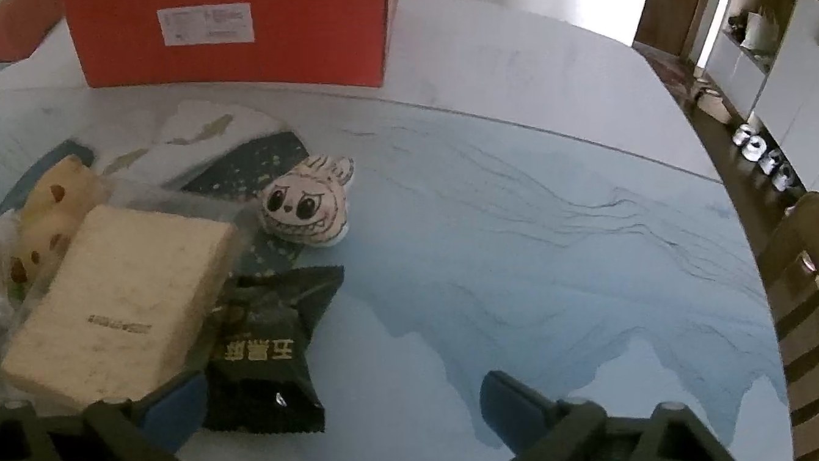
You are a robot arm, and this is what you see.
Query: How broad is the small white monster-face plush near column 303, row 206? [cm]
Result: approximately 4.5cm
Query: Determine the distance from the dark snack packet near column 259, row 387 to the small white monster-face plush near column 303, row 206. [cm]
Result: approximately 10.4cm
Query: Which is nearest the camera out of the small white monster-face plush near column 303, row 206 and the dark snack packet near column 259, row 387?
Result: the dark snack packet
